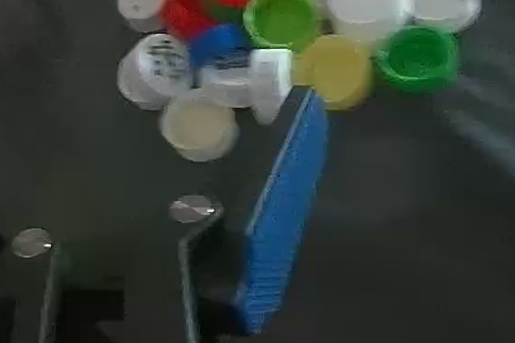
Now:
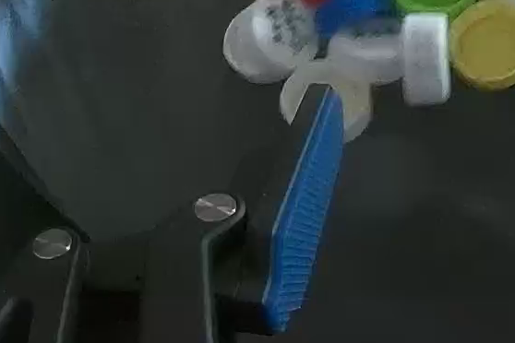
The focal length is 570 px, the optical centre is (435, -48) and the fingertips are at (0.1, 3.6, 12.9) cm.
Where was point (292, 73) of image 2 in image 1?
[171, 100]
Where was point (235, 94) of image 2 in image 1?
[130, 120]
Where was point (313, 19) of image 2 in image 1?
[187, 55]
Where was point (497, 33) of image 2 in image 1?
[337, 63]
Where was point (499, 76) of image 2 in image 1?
[337, 99]
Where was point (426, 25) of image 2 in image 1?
[270, 58]
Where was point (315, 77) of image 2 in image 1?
[191, 103]
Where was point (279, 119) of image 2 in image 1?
[163, 140]
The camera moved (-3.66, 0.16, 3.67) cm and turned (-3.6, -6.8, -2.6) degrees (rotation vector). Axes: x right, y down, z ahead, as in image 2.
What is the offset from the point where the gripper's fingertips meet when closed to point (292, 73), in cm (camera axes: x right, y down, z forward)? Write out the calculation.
Same point in image 1: (171, 100)
Lens distortion: too large to triangulate
Depth by eye ≈ 19.4 cm
Right of the camera ≈ -5.1 cm
Down from the camera ≈ 4.3 cm
From the fingertips = (right, down, depth) − fingertips = (-5.1, 4.3, 19.4) − (0.1, 3.6, 12.9) = (-5.2, 0.7, 6.5) cm
If I closed now, would that point be between the fingertips? no
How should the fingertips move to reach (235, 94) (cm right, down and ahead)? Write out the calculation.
Same point in image 1: (130, 120)
Lens distortion: too large to triangulate
Depth by eye ≈ 20.3 cm
Right of the camera ≈ -7.6 cm
Down from the camera ≈ 5.4 cm
From the fingertips = (right, down, depth) − fingertips = (-7.6, 5.4, 20.3) − (0.1, 3.6, 12.9) = (-7.7, 1.8, 7.4) cm
If I closed now, would that point be between the fingertips? no
